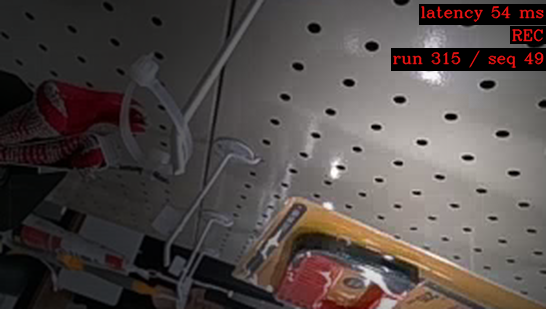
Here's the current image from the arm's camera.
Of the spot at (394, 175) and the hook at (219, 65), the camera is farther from the spot at (394, 175).
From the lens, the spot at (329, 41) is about 20 centimeters away.
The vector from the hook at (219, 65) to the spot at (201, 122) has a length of 15 centimeters.
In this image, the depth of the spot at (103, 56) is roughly 25 centimeters.
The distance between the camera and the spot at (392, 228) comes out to 37 centimeters.
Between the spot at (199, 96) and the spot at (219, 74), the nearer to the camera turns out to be the spot at (199, 96).
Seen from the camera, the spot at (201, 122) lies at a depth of 30 centimeters.
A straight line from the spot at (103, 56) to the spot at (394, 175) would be 22 centimeters long.
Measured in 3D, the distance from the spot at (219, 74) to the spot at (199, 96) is 11 centimeters.
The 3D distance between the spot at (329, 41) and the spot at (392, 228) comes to 22 centimeters.
